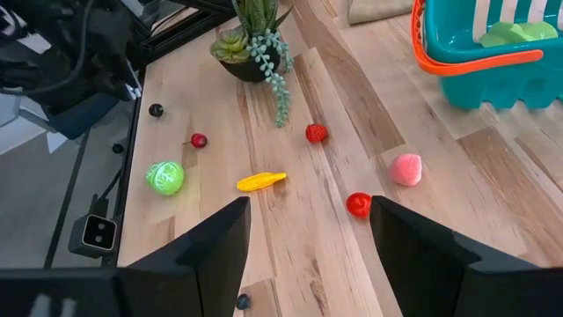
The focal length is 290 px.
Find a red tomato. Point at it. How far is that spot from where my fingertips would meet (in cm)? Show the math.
Where the fingertips would meet: at (315, 207), depth ≈ 10.9 cm
Red tomato: at (358, 202), depth ≈ 28.2 cm
Ahead = object depth − fingertip depth = 28.2 − 10.9 = 17.3 cm
Right of the fingertips ≈ 6.0 cm
Down from the fingertips ≈ 2.4 cm
Total distance = √(ahead² + right² + down²) = √(17.3² + 6.0² + 2.4²) = 18.5 cm
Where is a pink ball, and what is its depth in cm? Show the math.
Location: (405, 170)
Edge pixels: (389, 170), (421, 170)
Span in pixels = 421 − 389 = 32 px
Real span ≈ 3.0 cm
Depth = focal length × real span / span in pixels = 290 × 3.0 / 32 = 27.2 cm
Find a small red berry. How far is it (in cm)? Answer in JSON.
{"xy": [318, 131], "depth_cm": 34.7}
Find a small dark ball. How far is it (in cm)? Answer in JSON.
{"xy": [244, 298], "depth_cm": 28.7}
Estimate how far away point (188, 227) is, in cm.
36.9
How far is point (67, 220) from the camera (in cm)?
185.7
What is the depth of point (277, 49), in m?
0.412
